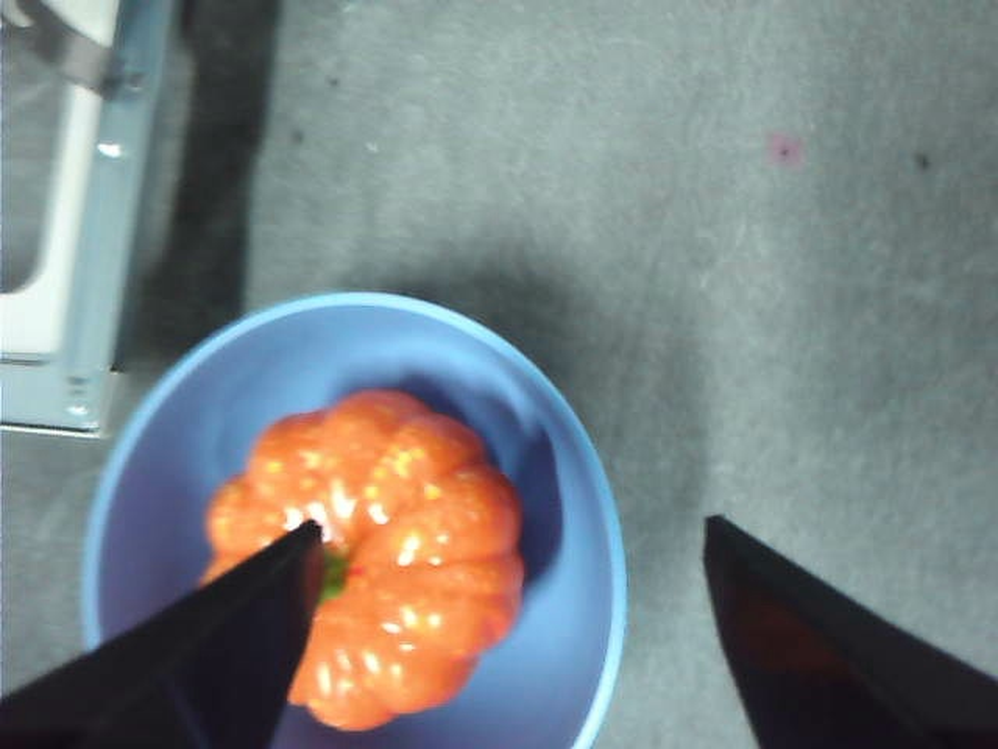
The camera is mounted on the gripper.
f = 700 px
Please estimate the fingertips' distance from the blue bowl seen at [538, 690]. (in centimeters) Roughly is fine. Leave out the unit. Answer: 8
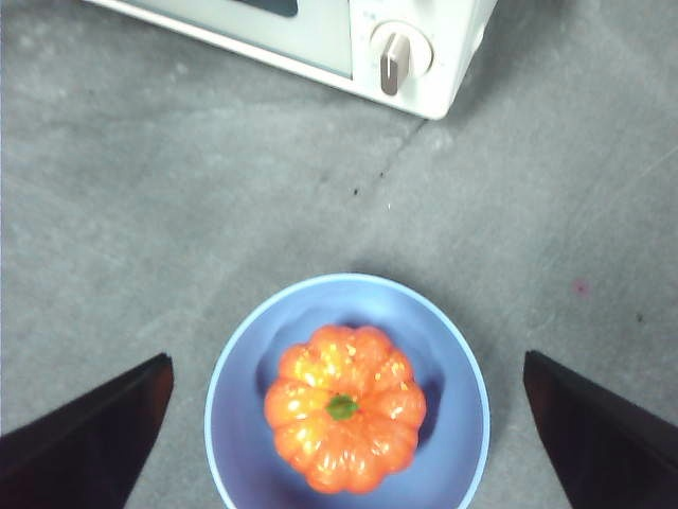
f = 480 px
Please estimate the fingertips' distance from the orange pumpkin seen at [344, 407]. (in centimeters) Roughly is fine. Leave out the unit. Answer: 11
